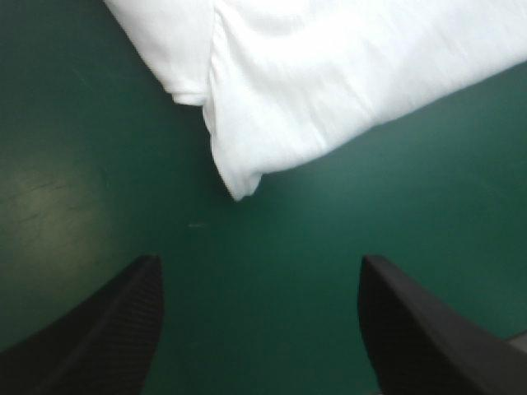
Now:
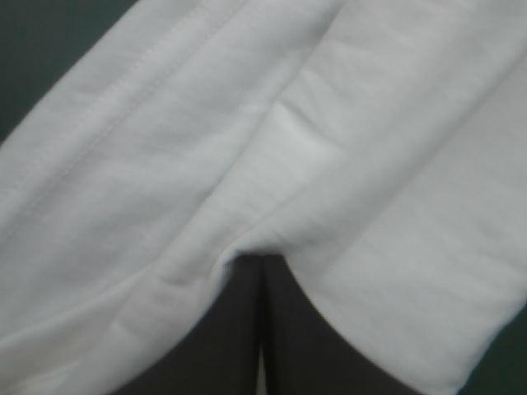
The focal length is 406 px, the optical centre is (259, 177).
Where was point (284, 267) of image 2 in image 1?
on the gripper
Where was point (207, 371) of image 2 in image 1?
on the gripper
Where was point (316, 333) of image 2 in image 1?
on the gripper
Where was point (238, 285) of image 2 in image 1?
on the gripper
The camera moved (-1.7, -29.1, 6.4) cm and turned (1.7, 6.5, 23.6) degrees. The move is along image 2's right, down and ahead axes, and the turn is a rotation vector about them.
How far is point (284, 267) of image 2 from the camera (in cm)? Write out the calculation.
In image 1: it moves with the camera, so can't triangulate
Depth: about 10.6 cm
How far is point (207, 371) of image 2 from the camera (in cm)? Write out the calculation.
In image 1: it moves with the camera, so can't triangulate
Depth: about 6.4 cm
